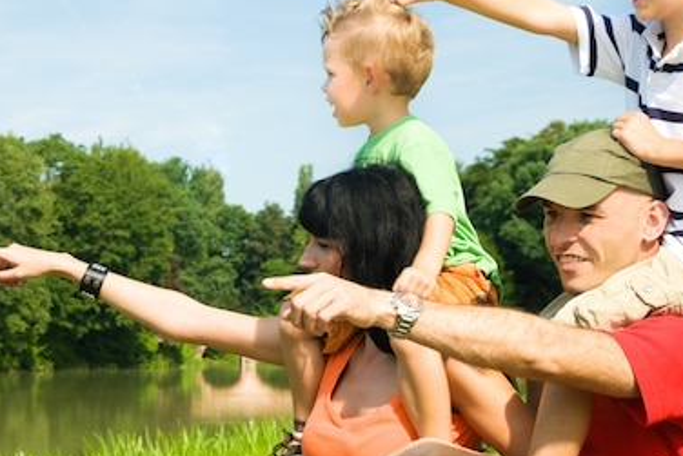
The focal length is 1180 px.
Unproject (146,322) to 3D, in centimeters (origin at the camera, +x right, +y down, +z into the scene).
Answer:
(-45, 22, 273)

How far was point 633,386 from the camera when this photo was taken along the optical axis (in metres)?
2.00

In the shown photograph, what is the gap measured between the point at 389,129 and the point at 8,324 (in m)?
38.6

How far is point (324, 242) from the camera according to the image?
2410 millimetres

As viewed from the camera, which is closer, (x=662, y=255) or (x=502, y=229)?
(x=662, y=255)

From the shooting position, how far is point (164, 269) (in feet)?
165

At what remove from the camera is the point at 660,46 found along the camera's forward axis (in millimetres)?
2586

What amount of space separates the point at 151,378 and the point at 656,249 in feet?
122

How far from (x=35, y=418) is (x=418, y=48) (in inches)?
824

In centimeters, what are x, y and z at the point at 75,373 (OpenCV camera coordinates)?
(-951, 521, 4185)

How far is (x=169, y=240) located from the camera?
50171 millimetres

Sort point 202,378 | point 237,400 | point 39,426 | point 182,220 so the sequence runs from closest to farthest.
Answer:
1. point 39,426
2. point 237,400
3. point 202,378
4. point 182,220

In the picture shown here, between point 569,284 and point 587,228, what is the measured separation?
0.39 ft

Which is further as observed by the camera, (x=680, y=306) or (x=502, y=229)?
(x=502, y=229)

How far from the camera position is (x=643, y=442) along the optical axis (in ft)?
7.02

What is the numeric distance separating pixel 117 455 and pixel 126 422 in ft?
43.2

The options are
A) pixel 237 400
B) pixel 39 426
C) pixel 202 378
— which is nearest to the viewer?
pixel 39 426

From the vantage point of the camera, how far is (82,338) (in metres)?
45.8

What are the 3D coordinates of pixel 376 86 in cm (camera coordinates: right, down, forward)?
(10, -39, 324)

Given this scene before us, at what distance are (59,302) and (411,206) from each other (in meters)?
42.1

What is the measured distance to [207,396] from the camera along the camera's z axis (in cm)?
2895

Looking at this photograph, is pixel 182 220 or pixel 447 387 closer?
pixel 447 387

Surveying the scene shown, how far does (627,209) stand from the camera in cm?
231
